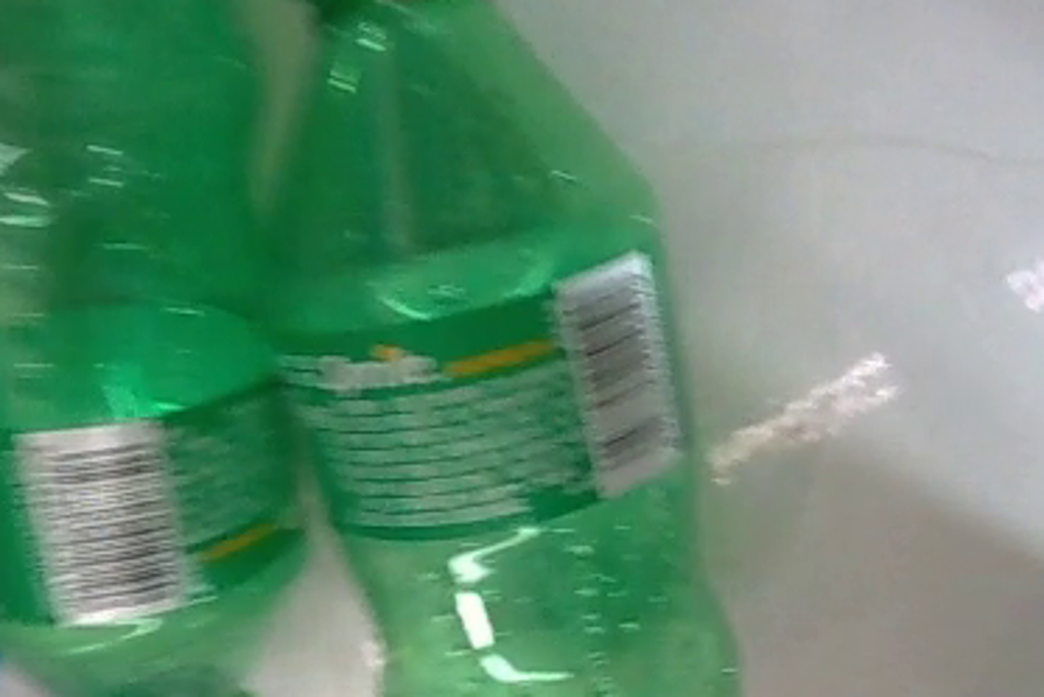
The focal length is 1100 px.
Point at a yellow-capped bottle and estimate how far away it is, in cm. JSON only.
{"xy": [482, 418], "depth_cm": 14.4}
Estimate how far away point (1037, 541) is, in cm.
21.1
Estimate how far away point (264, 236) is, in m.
0.17
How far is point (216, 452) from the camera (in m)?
0.16
